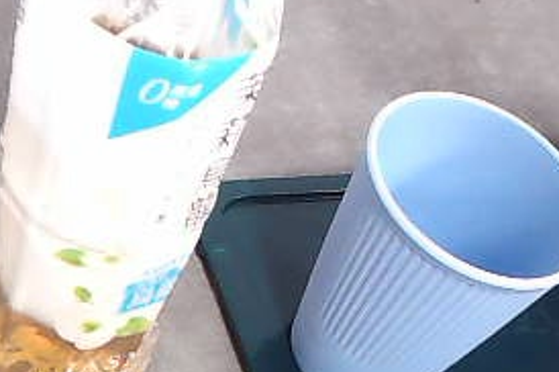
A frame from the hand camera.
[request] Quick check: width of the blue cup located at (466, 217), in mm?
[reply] roughly 74 millimetres
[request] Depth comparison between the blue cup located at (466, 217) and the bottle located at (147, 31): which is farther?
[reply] The blue cup is the more distant one.
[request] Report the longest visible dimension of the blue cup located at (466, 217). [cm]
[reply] Probably 11.6 centimetres.
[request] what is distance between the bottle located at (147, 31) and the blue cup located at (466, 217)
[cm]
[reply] Roughly 18.2 centimetres in a straight line.
